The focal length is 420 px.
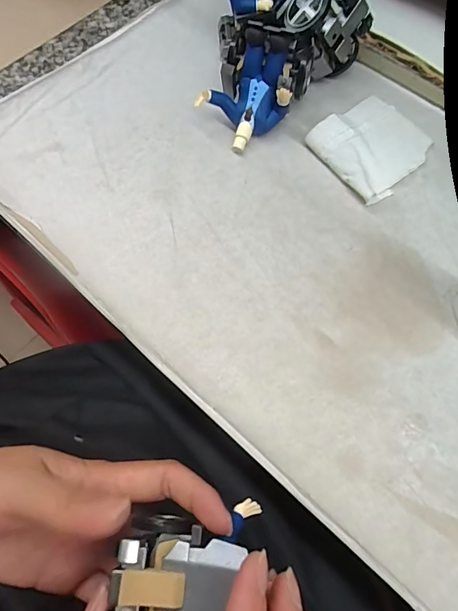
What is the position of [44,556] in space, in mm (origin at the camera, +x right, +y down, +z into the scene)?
(-87, 118, 199)

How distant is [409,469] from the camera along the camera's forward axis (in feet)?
0.601

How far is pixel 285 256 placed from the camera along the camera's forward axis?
8.87 inches

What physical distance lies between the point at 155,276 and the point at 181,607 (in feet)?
0.476

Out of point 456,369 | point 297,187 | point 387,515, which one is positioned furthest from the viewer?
point 297,187

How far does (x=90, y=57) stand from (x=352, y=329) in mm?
245

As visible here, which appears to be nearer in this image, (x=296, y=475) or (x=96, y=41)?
(x=296, y=475)

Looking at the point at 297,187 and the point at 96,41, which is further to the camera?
the point at 96,41

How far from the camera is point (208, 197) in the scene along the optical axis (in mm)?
244

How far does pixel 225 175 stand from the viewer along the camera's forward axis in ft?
0.820

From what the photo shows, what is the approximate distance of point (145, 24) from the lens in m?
0.294

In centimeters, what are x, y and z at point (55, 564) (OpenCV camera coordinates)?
(-8.2, 12.2, 20.0)

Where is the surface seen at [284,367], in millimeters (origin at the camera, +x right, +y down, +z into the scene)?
(26, 30, 202)

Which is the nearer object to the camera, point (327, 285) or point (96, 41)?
point (327, 285)

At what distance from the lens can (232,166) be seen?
252mm

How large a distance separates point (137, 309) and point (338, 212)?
122 millimetres

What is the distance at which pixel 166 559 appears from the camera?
0.549 ft

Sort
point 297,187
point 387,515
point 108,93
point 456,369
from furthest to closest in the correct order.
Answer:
point 108,93, point 297,187, point 456,369, point 387,515

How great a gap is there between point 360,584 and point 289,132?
0.295m

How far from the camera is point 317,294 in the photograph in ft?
0.711

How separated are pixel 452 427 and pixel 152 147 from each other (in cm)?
22.0

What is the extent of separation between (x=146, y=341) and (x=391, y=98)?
0.212 metres

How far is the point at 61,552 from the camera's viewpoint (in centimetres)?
19.9
